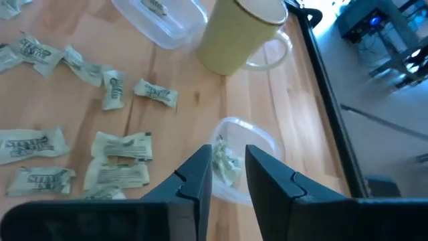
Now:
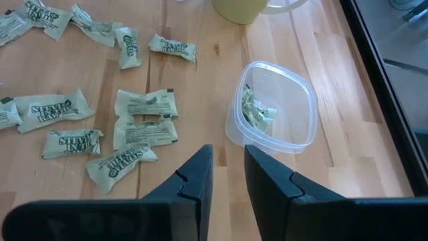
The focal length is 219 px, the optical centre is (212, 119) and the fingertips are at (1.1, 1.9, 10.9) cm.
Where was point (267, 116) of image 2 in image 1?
[236, 166]
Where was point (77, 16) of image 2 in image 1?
[69, 55]
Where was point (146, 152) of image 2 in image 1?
[116, 195]
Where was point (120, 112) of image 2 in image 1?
[96, 153]
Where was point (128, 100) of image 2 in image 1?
[106, 141]
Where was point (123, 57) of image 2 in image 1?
[107, 99]
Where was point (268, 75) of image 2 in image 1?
[240, 130]
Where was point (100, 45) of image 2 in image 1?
[87, 84]
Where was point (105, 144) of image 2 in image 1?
[76, 184]
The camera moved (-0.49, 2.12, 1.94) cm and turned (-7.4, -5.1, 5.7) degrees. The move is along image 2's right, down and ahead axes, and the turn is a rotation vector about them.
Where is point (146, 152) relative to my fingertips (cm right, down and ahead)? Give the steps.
Match in image 1: (116, 195)
Lens distortion: small
Corrected for the turn = (116, 195) rotated by (7.4, 5.1, -5.7) degrees = (147, 170)
Disparity in y = 170 - 152 = 18 px
Pixels from centre = 170 - 119 = 51 px
Depth = (focal length * move down - pixels from centre * move ahead) / disparity = (219 * 2.12 - 51 * 1.94) / 18 = (464.28 - 98.94) / 18 = 365.34 / 18 = 20.3 cm
Right of the camera = (x - centre x) * depth / focal length = (146 - 212) * 20.3 / 219 = -6.1 cm
Down from the camera = (y - centre y) * depth / focal length = (152 - 119) * 20.3 / 219 = 3.1 cm
Offset = (right, down, depth) - fingertips = (-6.1, 3.1, 20.3) - (1.1, 1.9, 10.9) = (-7.2, 1.2, 9.4) cm
Between the fingers? no
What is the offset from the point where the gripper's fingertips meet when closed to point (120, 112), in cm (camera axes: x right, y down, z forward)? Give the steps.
Match in image 1: (96, 153)
Lens distortion: small
Corrected for the turn = (96, 153) rotated by (7.4, 5.1, -5.7) degrees = (124, 133)
Disparity in y = 133 - 112 = 21 px
Pixels from centre = 133 - 119 = 14 px
Depth = (focal length * move down - pixels from centre * move ahead) / disparity = (219 * 2.12 - 14 * 1.94) / 21 = (464.28 - 27.16) / 21 = 437.12 / 21 = 20.8 cm
Right of the camera = (x - centre x) * depth / focal length = (120 - 212) * 20.8 / 219 = -8.7 cm
Down from the camera = (y - centre y) * depth / focal length = (112 - 119) * 20.8 / 219 = -0.7 cm
Offset = (right, down, depth) - fingertips = (-8.7, -0.7, 20.8) - (1.1, 1.9, 10.9) = (-9.8, -2.6, 9.9) cm
Between the fingers? no
